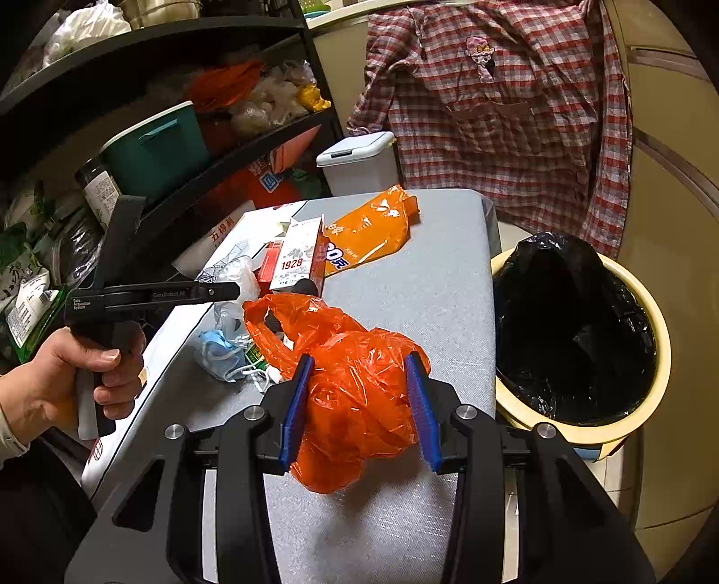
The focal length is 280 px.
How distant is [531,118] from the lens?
1.604ft

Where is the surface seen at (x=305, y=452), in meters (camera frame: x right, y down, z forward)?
(-0.025, 0.074, 0.113)

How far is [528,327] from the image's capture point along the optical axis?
0.33m

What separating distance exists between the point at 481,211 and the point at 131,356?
46.3 centimetres

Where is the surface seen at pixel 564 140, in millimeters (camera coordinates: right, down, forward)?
(445, -334, 403)

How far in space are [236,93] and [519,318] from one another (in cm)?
77.1

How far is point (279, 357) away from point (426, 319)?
0.15 metres

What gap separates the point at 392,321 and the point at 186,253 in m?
0.46

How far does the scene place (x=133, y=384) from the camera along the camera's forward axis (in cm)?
17.4

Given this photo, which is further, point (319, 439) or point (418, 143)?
point (418, 143)

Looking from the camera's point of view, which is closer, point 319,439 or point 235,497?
point 235,497

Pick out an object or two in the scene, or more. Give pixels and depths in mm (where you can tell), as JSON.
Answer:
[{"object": "grey woven table", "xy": [431, 296], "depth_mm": 277}, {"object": "round cream bin", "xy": [647, 404]}, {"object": "crinkled orange plastic bag", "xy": [354, 395], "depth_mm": 112}]

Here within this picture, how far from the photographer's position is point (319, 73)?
710mm

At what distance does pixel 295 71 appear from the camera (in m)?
0.71

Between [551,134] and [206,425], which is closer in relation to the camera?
[206,425]

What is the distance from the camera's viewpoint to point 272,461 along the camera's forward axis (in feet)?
0.20

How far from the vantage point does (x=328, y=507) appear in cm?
15.4

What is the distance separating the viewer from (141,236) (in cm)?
33.8
